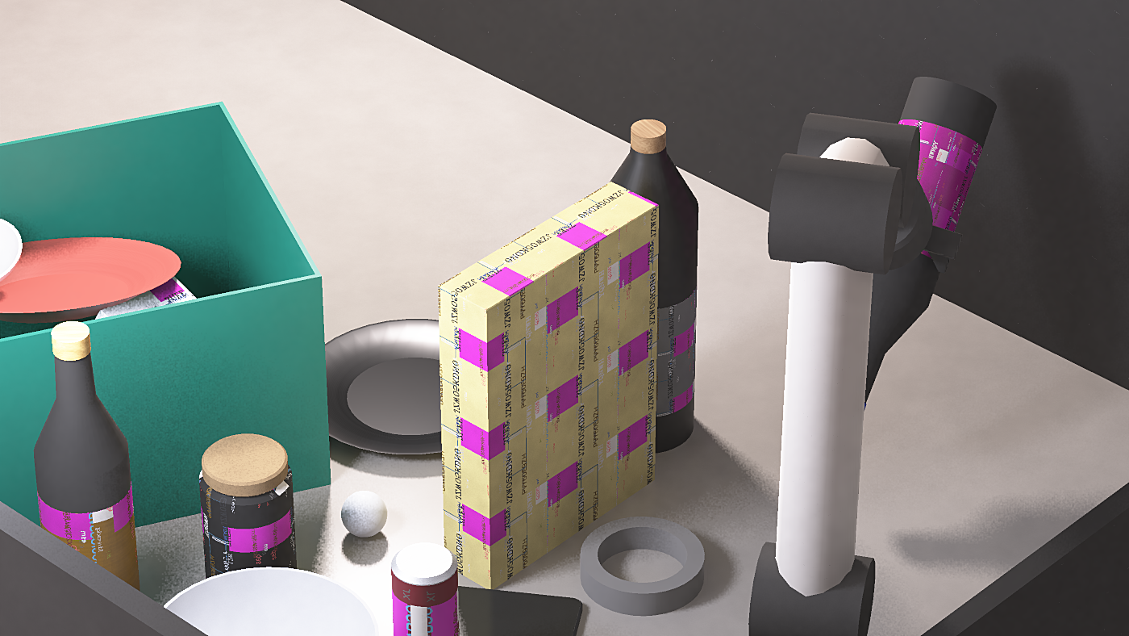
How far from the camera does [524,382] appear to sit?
3.162 meters

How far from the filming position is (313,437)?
333.3 cm

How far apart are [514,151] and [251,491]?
75.9 cm

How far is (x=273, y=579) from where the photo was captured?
3.179 m

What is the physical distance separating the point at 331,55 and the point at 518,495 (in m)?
0.882

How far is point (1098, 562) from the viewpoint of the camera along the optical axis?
10.058 ft

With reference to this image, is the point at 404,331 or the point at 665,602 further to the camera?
the point at 404,331

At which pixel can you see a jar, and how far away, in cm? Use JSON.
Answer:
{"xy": [247, 505], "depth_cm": 315.8}

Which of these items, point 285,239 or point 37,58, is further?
point 37,58

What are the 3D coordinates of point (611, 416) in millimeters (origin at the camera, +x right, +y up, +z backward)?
(40, -84, -3281)

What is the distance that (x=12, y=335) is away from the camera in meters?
3.527

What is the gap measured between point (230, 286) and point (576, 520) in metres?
0.472

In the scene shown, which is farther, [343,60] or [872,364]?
[343,60]

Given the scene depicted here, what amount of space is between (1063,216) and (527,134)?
63.1cm

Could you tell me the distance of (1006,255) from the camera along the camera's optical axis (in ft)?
11.550

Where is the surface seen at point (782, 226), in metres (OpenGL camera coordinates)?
(0.162, 0.068, -2.863)

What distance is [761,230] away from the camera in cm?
369.9

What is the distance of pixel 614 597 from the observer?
3.215m
